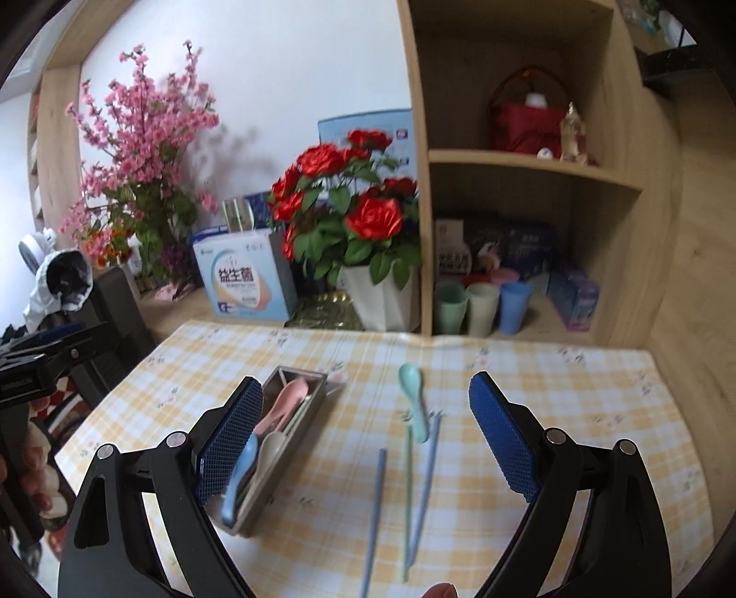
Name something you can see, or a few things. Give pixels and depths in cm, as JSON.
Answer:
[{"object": "green chopstick", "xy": [407, 497], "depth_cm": 28.1}, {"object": "blue spoon", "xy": [239, 479], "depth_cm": 29.2}, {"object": "grey metal utensil tray", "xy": [295, 442], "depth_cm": 34.9}, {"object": "pink spoon", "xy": [288, 400], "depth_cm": 42.8}, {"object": "mint-green spoon", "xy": [412, 398], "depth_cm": 41.0}, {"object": "beige spoon", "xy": [269, 453], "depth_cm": 32.8}]

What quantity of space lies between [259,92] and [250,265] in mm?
605

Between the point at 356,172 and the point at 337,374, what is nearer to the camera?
the point at 356,172

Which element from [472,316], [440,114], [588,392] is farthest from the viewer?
[440,114]

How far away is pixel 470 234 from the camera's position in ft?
2.034

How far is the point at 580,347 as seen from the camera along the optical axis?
1.511ft

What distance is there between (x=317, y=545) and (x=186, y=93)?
4.446ft

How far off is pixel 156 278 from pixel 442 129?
4.432 ft

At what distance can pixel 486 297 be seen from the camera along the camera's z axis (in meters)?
0.562

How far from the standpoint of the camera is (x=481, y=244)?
62.5 centimetres

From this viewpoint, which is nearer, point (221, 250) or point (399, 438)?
point (399, 438)

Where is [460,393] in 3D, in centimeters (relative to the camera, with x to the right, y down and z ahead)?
(15.6, 14.2, 42.4)

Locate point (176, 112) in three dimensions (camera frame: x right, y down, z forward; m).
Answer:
(-0.716, -0.742, 0.721)

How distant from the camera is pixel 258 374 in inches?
20.06

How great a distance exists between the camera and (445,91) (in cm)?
57.0

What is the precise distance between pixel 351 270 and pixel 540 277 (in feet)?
1.787

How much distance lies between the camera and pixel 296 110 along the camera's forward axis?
71.2cm

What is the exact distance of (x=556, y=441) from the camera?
62mm
